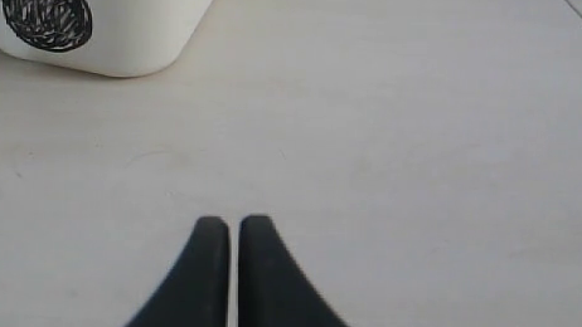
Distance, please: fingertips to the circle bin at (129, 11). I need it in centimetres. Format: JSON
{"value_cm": 32.4}
